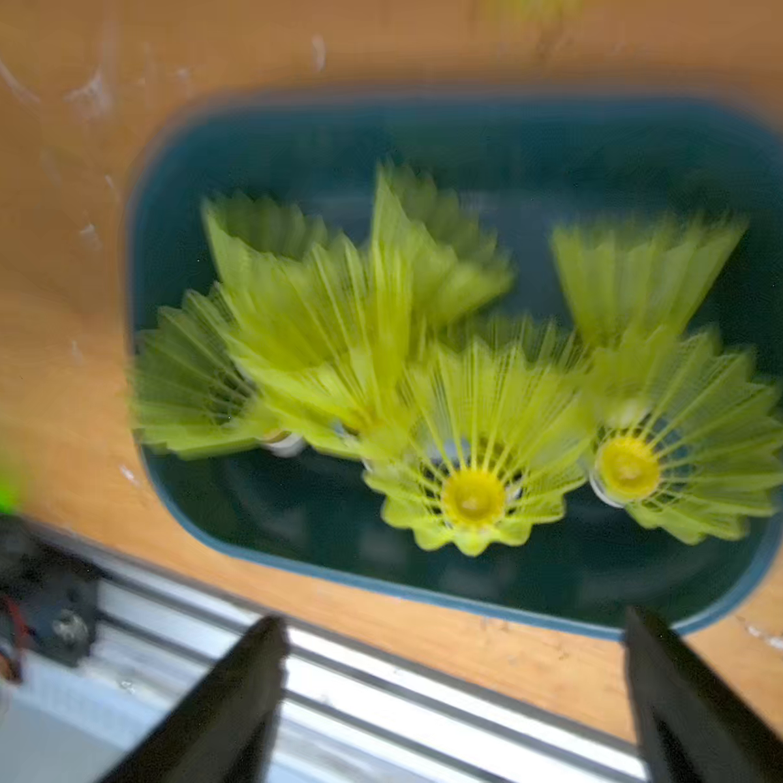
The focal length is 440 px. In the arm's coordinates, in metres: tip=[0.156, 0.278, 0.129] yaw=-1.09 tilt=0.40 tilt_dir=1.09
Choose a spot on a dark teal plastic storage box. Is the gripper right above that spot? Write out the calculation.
Dark teal plastic storage box: pixel (543, 158)
Where the gripper would land: (477, 533)
Error right in the picture ≈ 0.015 m
Error up in the picture ≈ 0.120 m
Picture right, in the arm's axes = (cos(yaw), sin(yaw)) = (cos(-1.09), sin(-1.09)) = (0.462, -0.887)
Picture up, in the arm's axes = (-sin(yaw), cos(yaw)) = (0.887, 0.462)
Move = error right × picture right + error up × picture up = 0.015 × (0.462, -0.887) + 0.120 × (0.887, 0.462) = (0.113, 0.042) m
Goal = tip + move = (0.156, 0.278) + (0.113, 0.042) = (0.269, 0.320) m
Length of the move = √(0.113² + 0.042²) = 0.121 m
Lined up (within 0.02 m)? 0.121 ≥ 0.02, so no
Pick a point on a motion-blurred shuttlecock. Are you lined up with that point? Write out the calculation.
Motion-blurred shuttlecock: pixel (487, 468)
Where the gripper would land: (477, 533)
Error right in the picture ≈ 0.001 m
Error up in the picture ≈ 0.020 m
Picture right, in the arm's axes = (cos(yaw), sin(yaw)) = (cos(-1.09), sin(-1.09)) = (0.462, -0.887)
Picture up, in the arm's axes = (-sin(yaw), cos(yaw)) = (0.887, 0.462)
Move = error right × picture right + error up × picture up = 0.001 × (0.462, -0.887) + 0.020 × (0.887, 0.462) = (0.018, 0.008) m
Goal = tip + move = (0.156, 0.278) + (0.018, 0.008) = (0.174, 0.286) m
Length of the move = √(0.018² + 0.008²) = 0.01970 m
Lined up (within 0.02 m)? 0.01970 < 0.02, so yes
